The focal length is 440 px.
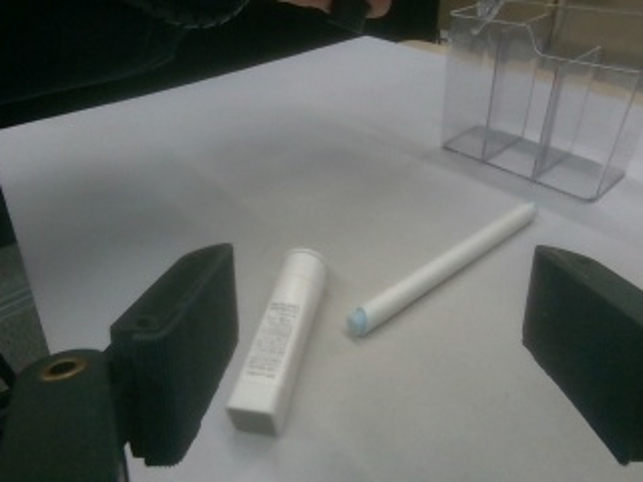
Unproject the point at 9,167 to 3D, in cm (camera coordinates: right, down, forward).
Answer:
(-26.7, -6.3, 38.4)

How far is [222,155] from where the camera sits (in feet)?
1.223

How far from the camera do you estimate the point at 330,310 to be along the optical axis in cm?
22.6

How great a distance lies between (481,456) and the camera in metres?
0.161

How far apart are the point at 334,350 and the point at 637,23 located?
0.274 metres

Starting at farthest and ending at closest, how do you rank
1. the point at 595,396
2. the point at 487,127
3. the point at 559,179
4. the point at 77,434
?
the point at 487,127 → the point at 559,179 → the point at 595,396 → the point at 77,434

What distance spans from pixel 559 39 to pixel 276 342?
28.9cm

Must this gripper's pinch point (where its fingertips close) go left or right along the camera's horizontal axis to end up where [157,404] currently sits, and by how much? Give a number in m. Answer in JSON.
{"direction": "left", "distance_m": 0.039}

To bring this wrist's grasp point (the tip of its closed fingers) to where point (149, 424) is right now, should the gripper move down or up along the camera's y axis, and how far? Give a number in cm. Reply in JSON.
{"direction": "down", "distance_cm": 2.2}

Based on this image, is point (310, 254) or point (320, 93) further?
point (320, 93)

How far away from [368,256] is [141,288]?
0.428ft

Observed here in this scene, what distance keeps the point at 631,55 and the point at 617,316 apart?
285 mm

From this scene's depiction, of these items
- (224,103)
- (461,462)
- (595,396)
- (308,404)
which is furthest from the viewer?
(224,103)

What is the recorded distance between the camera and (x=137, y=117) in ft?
1.489

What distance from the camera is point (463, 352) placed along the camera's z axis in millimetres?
198

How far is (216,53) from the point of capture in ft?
4.138

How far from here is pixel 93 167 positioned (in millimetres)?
373

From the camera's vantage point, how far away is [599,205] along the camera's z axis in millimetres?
279

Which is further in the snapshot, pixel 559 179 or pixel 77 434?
pixel 559 179

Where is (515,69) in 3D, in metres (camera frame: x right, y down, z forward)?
(0.125, -0.111, 0.276)

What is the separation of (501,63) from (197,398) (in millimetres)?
285

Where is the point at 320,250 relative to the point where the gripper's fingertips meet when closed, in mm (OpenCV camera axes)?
(-14, -1, 154)

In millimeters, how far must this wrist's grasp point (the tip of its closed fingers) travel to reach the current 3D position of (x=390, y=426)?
93

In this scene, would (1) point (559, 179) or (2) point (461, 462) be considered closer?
(2) point (461, 462)

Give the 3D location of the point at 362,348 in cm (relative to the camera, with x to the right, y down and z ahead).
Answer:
(2.0, 5.1, 20.5)

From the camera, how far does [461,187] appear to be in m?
0.308

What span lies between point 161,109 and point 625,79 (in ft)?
1.353
